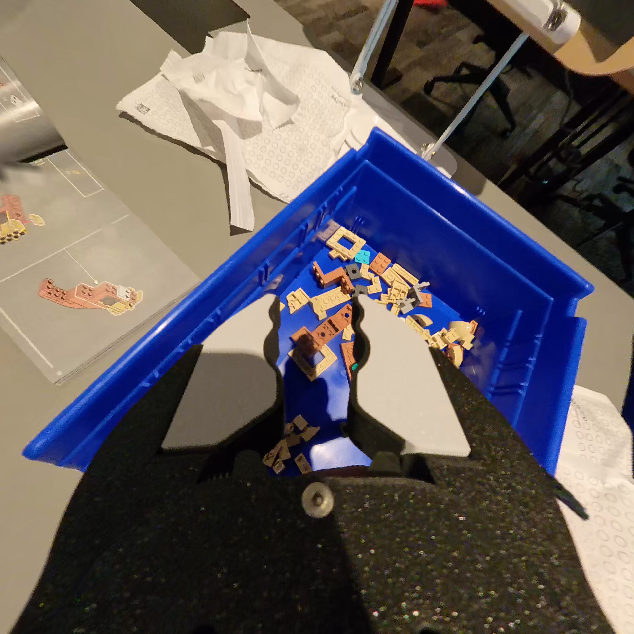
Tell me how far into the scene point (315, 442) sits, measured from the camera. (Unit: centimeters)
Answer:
Estimated at 21.8 centimeters.
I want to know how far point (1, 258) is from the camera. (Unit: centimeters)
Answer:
Approximately 21.0 centimeters.
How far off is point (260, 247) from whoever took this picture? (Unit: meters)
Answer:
The depth is 0.159 meters.
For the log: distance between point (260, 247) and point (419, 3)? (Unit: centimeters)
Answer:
Around 345.3 centimeters, point to point.
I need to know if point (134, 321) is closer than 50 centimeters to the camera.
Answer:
yes
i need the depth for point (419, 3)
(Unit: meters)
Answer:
Maybe 2.244 meters.
